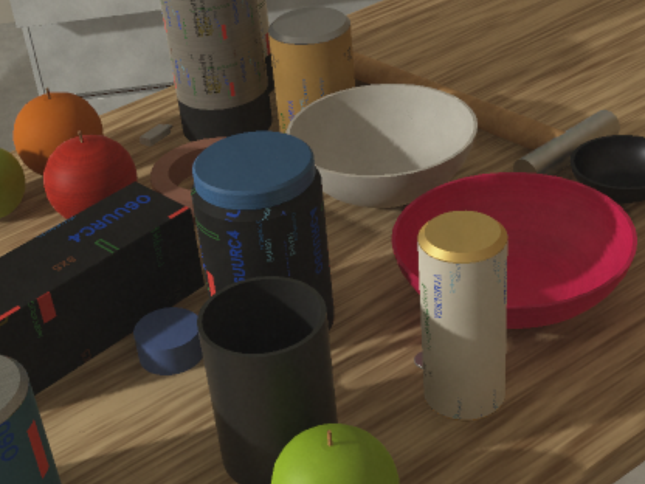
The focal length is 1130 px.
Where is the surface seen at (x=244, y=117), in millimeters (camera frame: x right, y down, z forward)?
(-73, -117, 1053)

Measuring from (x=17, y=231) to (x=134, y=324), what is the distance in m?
0.20

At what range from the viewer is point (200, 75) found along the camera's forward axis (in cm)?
102.4

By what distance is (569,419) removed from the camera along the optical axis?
73.0 centimetres

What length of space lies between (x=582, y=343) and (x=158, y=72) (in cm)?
120.0

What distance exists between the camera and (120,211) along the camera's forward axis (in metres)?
0.84

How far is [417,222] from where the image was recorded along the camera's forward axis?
0.87 meters

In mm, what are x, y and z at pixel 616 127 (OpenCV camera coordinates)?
(255, -99, 999)

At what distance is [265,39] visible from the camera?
1119 millimetres

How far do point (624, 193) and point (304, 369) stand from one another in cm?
36.9

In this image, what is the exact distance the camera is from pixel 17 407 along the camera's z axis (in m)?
0.62

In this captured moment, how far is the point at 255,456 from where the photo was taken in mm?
680

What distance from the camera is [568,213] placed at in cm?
87.6

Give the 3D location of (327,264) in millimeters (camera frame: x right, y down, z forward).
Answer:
(4, 16, 794)

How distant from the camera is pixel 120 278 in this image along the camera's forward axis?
2.663ft
